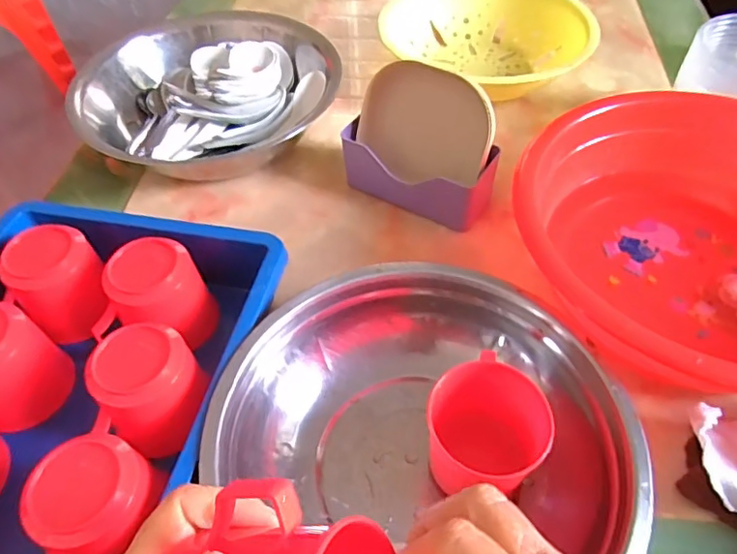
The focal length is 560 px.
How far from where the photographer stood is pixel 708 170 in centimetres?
53.5

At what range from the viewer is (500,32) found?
74.9 cm

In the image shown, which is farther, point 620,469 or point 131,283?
point 131,283

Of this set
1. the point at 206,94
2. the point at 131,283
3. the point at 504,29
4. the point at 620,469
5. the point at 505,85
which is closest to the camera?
the point at 620,469

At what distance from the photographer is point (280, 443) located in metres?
0.386

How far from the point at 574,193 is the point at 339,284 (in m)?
0.254

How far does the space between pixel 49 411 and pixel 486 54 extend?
2.111ft

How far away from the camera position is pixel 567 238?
1.667ft

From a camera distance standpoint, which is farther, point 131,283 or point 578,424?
point 131,283

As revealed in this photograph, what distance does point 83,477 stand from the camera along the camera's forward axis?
1.037 ft

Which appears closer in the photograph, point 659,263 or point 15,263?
point 15,263

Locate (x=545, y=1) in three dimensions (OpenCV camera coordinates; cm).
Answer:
(23.4, -36.3, 73.8)

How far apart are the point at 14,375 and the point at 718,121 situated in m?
0.640

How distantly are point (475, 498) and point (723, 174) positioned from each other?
472 mm

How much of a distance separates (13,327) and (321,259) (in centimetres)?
25.2

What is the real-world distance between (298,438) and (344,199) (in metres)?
0.273

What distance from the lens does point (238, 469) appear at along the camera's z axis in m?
0.357

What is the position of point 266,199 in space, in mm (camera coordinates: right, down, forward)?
(-105, -80, 578)

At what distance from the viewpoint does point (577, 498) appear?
360 mm

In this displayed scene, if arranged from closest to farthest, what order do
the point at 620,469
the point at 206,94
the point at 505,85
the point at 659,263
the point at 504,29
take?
1. the point at 620,469
2. the point at 659,263
3. the point at 206,94
4. the point at 505,85
5. the point at 504,29

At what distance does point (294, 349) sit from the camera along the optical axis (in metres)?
0.416

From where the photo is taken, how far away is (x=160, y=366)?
0.367 meters

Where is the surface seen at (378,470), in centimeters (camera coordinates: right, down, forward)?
(0.7, 13.7, 39.6)
